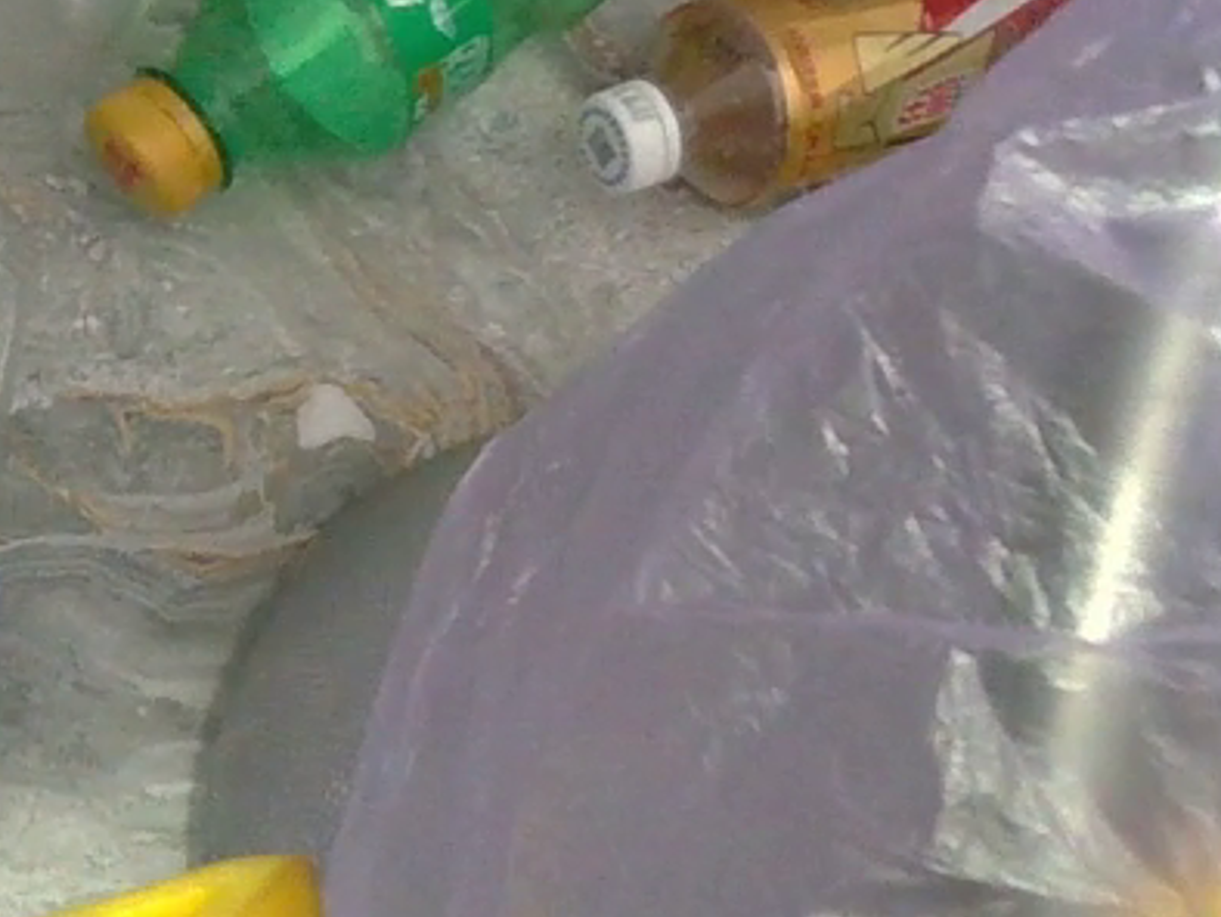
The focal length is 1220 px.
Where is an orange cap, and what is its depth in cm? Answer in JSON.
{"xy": [150, 140], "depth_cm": 27.4}
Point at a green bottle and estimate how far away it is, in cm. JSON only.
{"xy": [376, 1], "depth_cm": 28.8}
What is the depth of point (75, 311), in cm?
30.2
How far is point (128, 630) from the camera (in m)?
0.300
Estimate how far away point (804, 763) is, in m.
0.065
